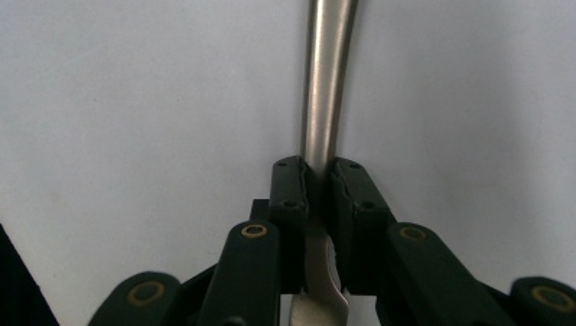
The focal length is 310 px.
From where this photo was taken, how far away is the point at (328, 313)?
3.5 inches

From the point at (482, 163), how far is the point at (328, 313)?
2.8 inches

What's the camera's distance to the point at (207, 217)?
4.2 inches

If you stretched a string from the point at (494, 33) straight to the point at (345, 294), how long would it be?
3.7 inches

